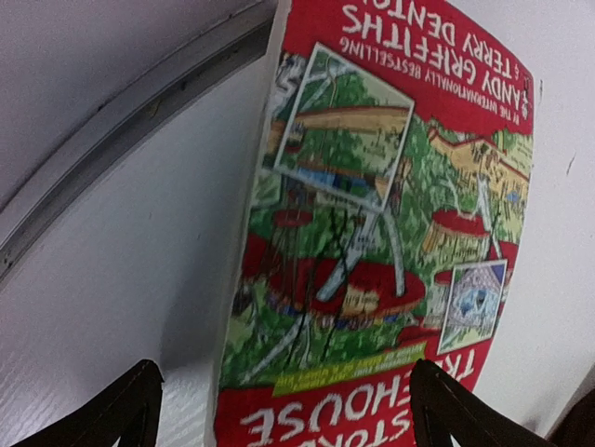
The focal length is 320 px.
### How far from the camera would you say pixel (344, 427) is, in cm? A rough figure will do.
10 cm

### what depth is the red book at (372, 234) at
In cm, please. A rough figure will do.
9 cm

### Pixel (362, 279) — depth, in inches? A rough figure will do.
4 in

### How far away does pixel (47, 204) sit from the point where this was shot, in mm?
86 mm

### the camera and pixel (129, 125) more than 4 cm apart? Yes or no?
Yes

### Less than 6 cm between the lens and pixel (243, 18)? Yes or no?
No

